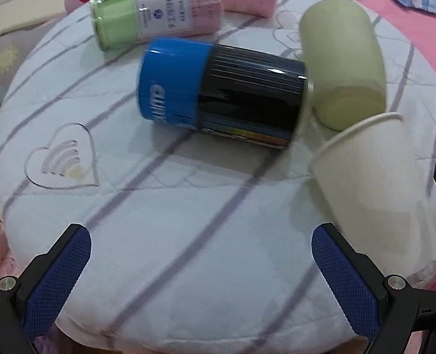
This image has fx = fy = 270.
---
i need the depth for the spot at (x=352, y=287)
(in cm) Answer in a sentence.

The range from the camera to the spot at (x=352, y=287) is 7.7 centimeters.

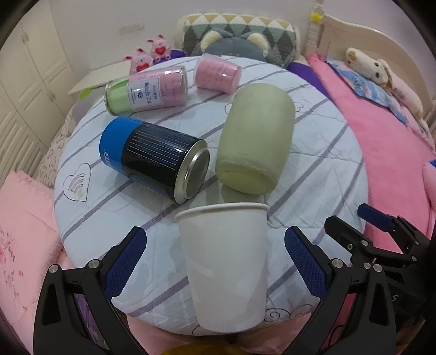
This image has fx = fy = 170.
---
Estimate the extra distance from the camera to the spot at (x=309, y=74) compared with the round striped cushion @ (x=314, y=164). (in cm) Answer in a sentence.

Taking the round striped cushion @ (x=314, y=164) as the reference, the spot at (x=309, y=74) is farther away by 42.2 centimeters.

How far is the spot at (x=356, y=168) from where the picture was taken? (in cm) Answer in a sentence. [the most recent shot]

The distance from the camera to the spot at (x=356, y=168) is 18.4 centimeters.

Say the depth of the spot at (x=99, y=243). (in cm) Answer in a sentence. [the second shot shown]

By my estimate, the spot at (x=99, y=243) is 14.5 centimeters from the camera.

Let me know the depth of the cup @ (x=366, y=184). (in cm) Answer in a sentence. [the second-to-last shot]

In camera coordinates, the cup @ (x=366, y=184) has a depth of 12.7 centimeters.

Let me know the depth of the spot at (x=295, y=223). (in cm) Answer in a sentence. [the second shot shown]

The distance from the camera to the spot at (x=295, y=223) is 15.3 centimeters.

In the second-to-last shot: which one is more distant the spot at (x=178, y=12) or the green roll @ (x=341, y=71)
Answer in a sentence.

Checking the spot at (x=178, y=12) against the green roll @ (x=341, y=71), the farther from the camera turns out to be the spot at (x=178, y=12).

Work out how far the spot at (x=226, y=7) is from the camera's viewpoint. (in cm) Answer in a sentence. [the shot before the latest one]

The spot at (x=226, y=7) appears at a camera distance of 28.0 centimeters.

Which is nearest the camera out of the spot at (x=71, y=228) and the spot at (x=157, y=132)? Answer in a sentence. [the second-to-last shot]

Between the spot at (x=71, y=228) and the spot at (x=157, y=132), the one closer to the camera is the spot at (x=71, y=228).

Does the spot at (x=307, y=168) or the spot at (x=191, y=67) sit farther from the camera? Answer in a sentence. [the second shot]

Measured from the camera, the farther of the spot at (x=307, y=168) and the spot at (x=191, y=67) is the spot at (x=191, y=67).

